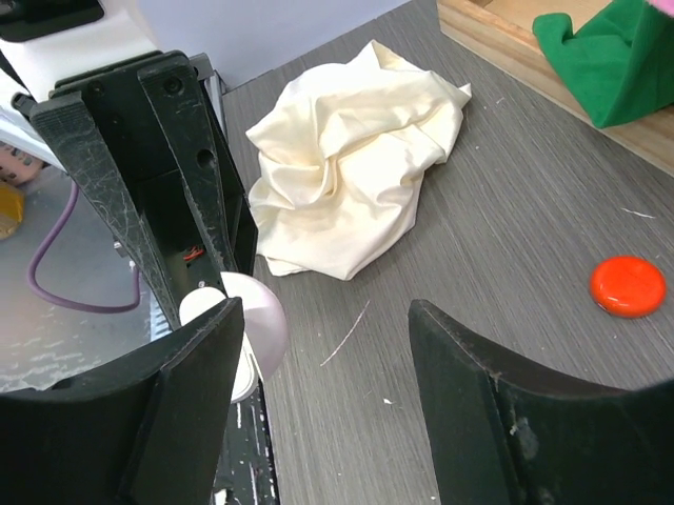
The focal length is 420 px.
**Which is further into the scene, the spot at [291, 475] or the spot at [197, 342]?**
The spot at [291, 475].

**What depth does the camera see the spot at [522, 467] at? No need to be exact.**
6 cm.

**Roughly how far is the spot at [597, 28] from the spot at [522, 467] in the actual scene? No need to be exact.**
50 cm.

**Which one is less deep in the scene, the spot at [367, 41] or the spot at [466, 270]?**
The spot at [466, 270].

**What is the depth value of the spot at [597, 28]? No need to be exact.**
42 cm.

